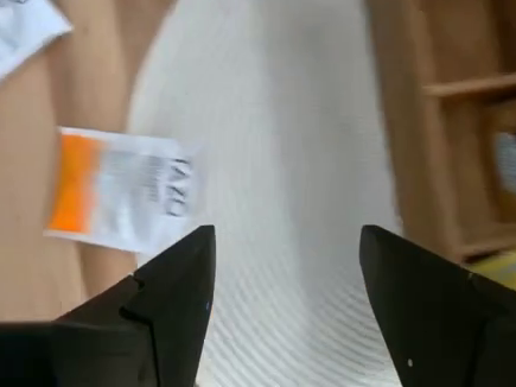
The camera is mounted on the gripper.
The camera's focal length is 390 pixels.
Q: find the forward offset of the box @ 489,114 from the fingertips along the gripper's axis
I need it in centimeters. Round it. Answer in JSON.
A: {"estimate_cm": 12}
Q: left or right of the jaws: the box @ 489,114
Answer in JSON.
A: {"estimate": "right"}
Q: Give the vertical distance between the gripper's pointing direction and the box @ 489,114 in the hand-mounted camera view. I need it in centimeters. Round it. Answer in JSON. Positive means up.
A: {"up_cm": 1}
